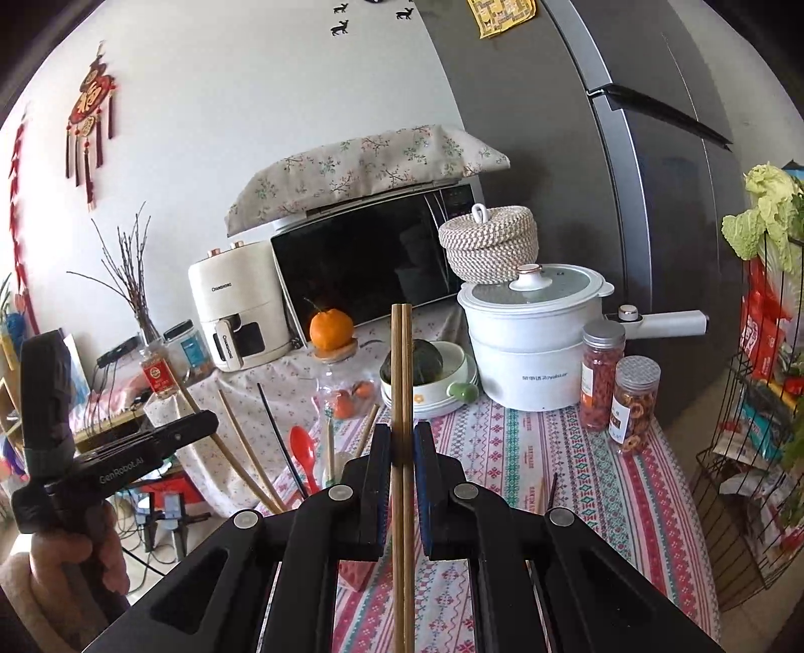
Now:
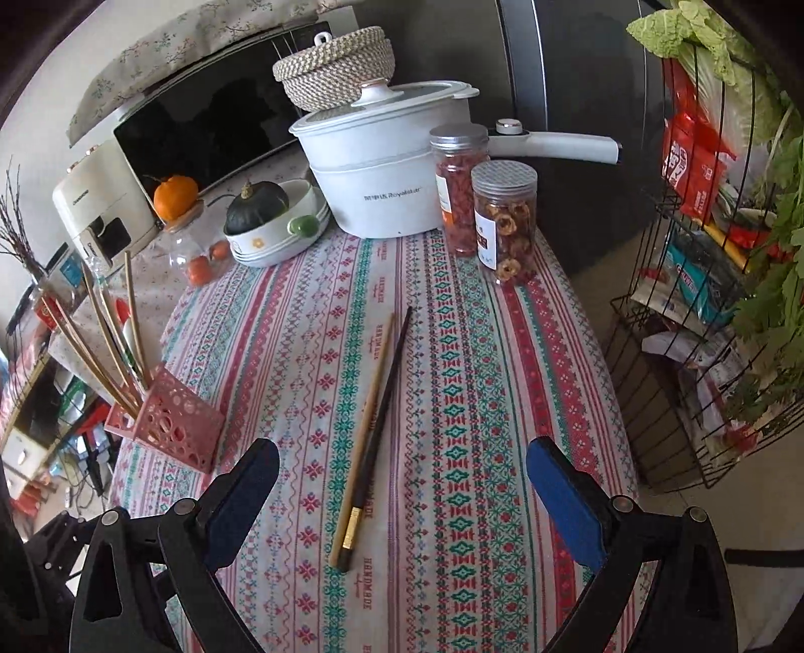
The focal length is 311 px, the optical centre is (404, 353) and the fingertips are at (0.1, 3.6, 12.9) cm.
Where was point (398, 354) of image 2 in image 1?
[549, 511]
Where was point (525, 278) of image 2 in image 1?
[641, 448]
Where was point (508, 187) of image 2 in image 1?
[643, 384]
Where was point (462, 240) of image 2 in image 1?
[595, 418]
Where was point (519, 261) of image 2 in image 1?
[640, 437]
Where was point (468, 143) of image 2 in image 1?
[613, 343]
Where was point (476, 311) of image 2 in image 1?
[606, 477]
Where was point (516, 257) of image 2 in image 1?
[638, 434]
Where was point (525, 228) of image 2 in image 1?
[647, 412]
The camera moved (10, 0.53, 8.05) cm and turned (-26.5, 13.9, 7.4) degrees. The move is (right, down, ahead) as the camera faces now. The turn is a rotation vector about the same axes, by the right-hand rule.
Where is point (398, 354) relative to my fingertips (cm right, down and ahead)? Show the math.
Same point in image 1: (549, 511)
Lens distortion: too large to triangulate
Depth ≈ 28.1 cm
Right of the camera = (x - centre x) · depth / focal length = (398 - 404) · 28.1 / 311 = -0.5 cm
Down from the camera = (y - centre y) · depth / focal length = (354 - 353) · 28.1 / 311 = 0.1 cm
From the fingertips = (right, down, depth) - fingertips = (-0.5, 0.1, 28.1) - (0.1, 3.6, 12.9) = (-0.6, -3.5, 15.2) cm
Would the fingertips close on that exact spot? no
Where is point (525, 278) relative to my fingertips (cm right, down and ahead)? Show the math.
Same point in image 1: (641, 448)
Lens distortion: too large to triangulate
Depth ≈ 29.7 cm
Right of the camera ≈ 12.6 cm
Down from the camera ≈ -7.8 cm
From the fingertips = (right, down, depth) - fingertips = (12.6, -7.8, 29.7) - (0.1, 3.6, 12.9) = (12.5, -11.4, 16.8) cm
Would the fingertips close on that exact spot? no
